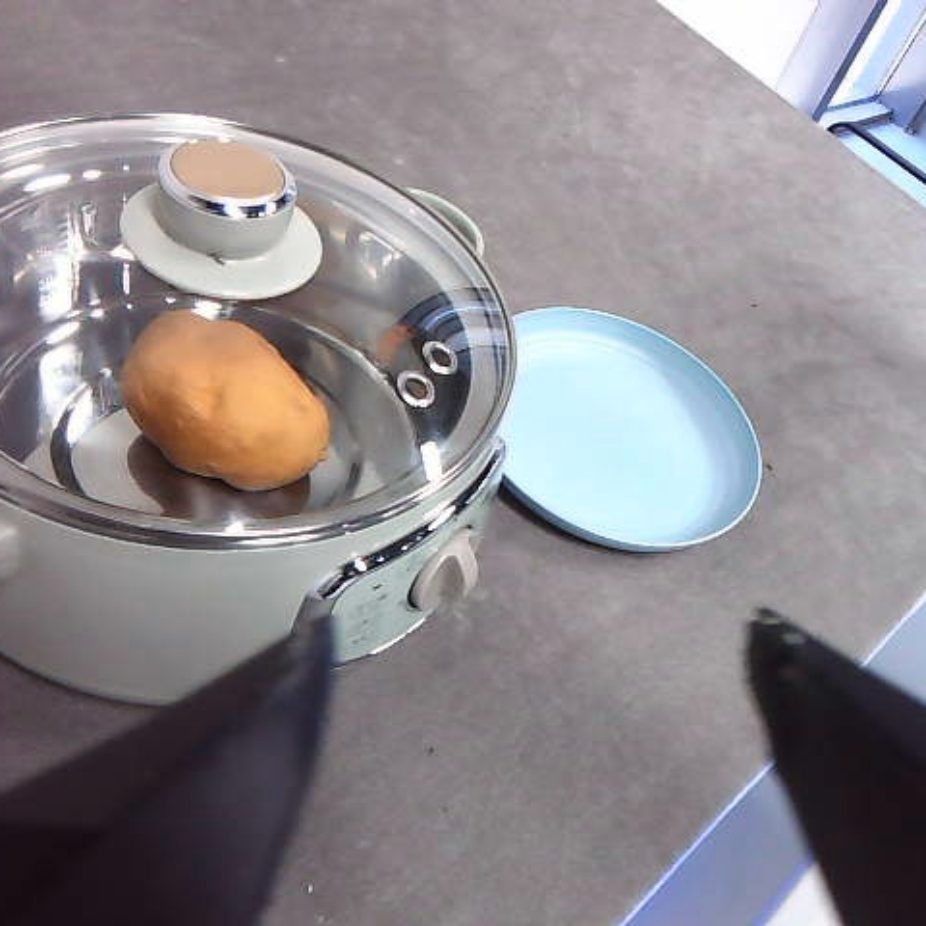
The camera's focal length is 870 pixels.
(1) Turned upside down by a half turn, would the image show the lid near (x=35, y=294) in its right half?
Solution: Yes
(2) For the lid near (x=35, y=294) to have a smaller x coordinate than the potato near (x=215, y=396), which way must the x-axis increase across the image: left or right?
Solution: Right
